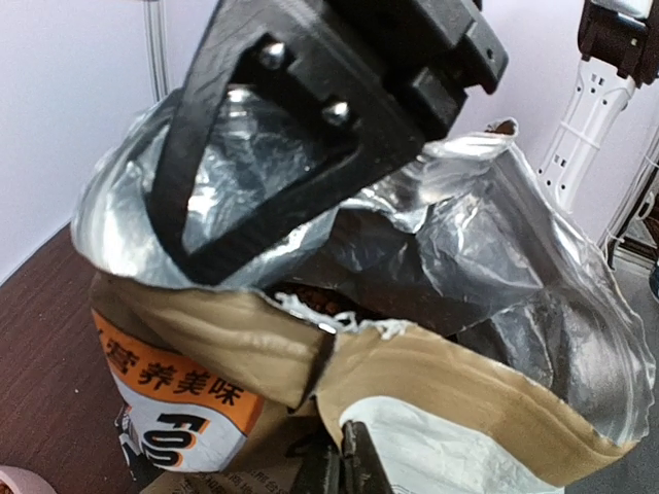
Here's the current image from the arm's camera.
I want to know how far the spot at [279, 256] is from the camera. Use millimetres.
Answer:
Depth: 88 millimetres.
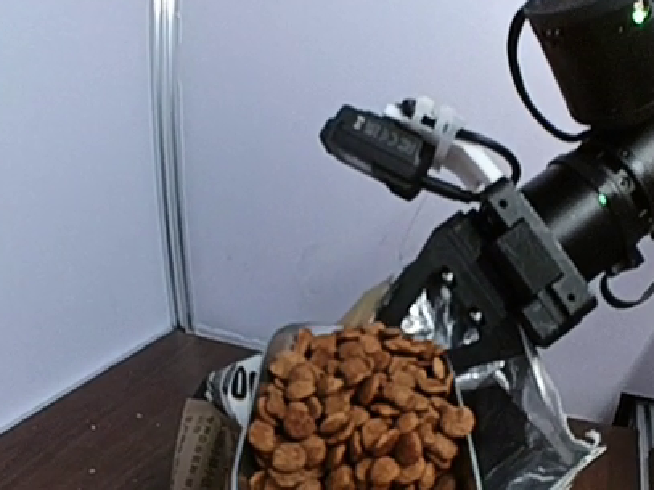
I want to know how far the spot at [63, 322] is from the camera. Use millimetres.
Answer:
Depth: 685 millimetres.
